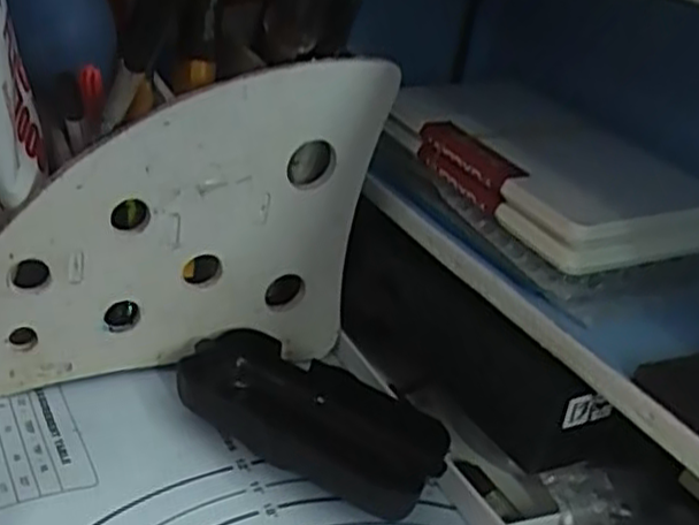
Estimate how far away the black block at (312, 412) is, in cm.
33.5
